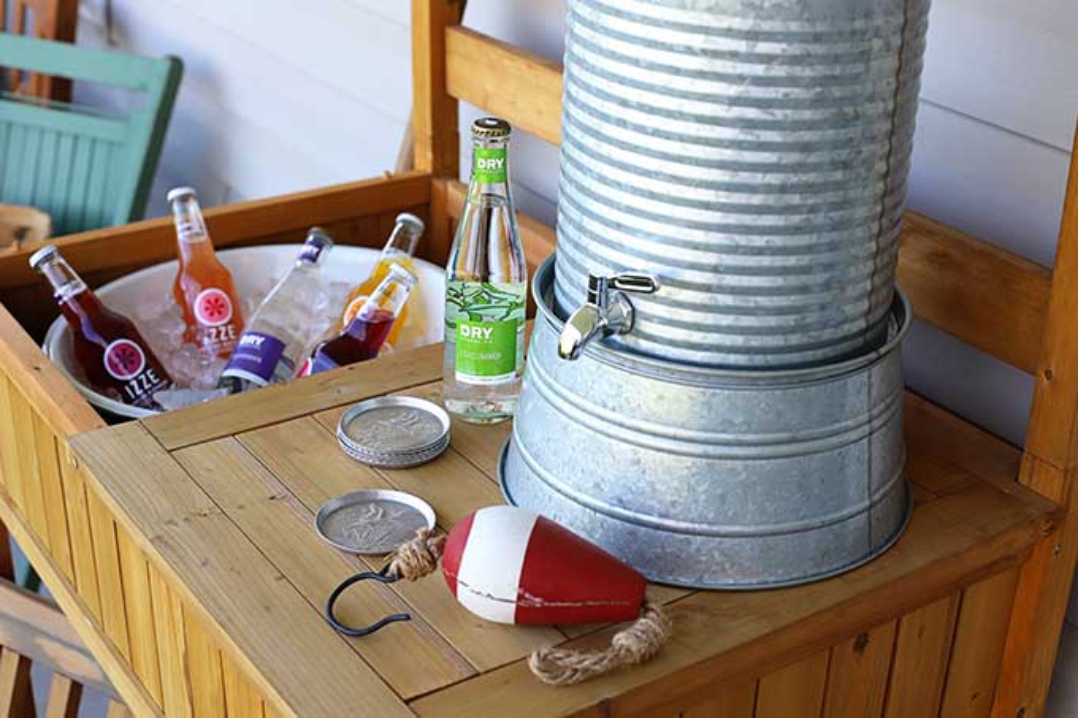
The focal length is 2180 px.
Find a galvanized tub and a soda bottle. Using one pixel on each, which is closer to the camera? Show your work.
Galvanized tub: at (712, 460), depth ≈ 143.1 cm
Soda bottle: at (484, 289), depth ≈ 167.3 cm
Comparison: 143.1 < 167.3
Closer: galvanized tub
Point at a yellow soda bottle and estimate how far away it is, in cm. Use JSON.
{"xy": [382, 270], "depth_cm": 193.1}
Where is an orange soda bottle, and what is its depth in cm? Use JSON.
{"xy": [203, 282], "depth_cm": 195.8}
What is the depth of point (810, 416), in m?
1.434
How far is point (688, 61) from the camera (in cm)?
136.0
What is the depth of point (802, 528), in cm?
145.9
